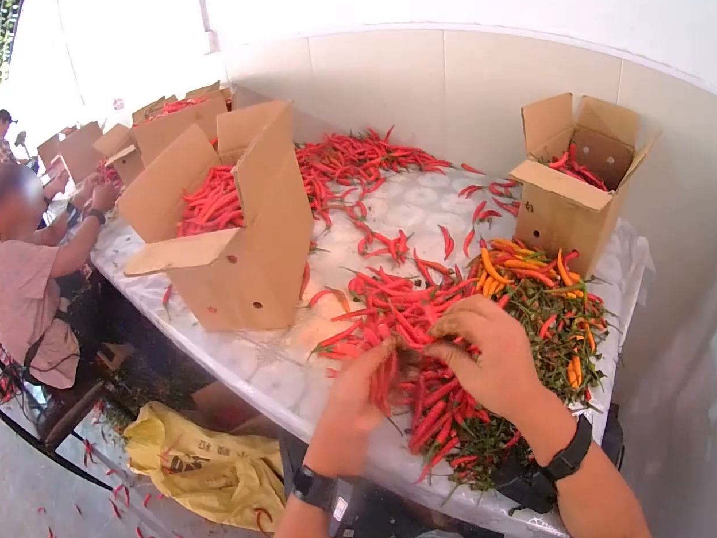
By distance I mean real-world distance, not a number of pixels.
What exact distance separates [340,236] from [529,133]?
389mm

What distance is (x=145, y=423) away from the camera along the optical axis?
0.827m

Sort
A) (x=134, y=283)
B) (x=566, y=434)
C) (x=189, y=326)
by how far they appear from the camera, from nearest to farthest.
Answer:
(x=566, y=434), (x=189, y=326), (x=134, y=283)

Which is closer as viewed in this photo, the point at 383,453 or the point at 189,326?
the point at 383,453

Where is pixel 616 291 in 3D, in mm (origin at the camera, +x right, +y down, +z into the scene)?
(438, 33, 483)

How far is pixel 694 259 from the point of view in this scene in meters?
0.630

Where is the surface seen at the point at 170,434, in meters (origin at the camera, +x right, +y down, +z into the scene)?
(-0.539, 0.459, 0.820)

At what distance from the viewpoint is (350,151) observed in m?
0.904

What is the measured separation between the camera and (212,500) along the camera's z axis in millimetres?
845

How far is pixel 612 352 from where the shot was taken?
1.333 feet

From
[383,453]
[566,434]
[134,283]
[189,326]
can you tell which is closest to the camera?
[566,434]

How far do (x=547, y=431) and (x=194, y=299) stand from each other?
1.558 ft

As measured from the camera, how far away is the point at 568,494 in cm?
24.2

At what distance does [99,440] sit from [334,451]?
1362 millimetres

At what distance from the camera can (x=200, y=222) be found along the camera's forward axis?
17.36 inches

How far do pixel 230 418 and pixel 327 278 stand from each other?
2.191ft

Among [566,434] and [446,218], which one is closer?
[566,434]

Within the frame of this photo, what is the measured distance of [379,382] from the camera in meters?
0.359

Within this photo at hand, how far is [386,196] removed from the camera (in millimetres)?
767

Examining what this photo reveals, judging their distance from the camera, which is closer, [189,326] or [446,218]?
[189,326]

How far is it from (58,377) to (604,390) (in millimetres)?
1255

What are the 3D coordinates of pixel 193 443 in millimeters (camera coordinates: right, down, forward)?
(-464, 474, 814)

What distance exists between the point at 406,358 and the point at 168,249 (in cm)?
29.5
